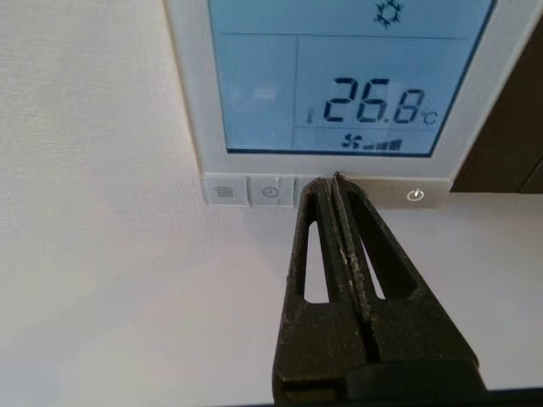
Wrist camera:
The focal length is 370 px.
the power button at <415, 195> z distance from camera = 12.1 centimeters.
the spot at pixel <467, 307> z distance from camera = 22.2 centimeters.
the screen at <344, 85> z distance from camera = 9.3 centimeters.
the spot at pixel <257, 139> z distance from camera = 10.7 centimeters.
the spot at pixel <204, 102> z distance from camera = 9.8 centimeters.
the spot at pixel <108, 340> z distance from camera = 28.9 centimeters.
